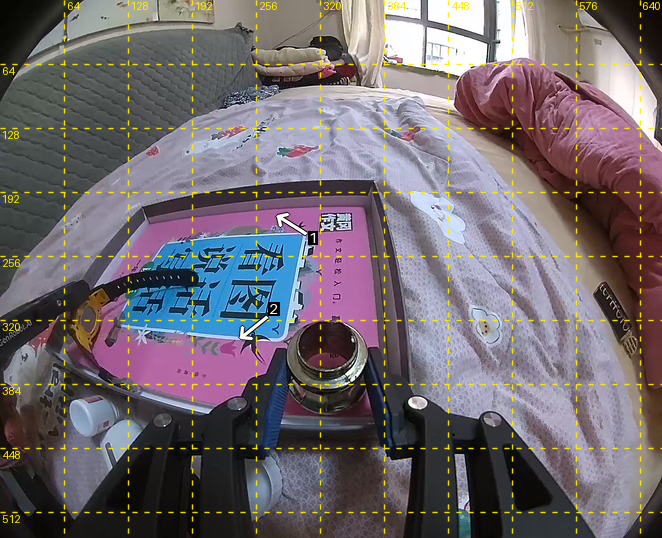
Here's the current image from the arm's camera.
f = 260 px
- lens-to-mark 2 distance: 161 millimetres.
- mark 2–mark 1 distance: 145 millimetres.
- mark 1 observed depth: 256 millimetres.
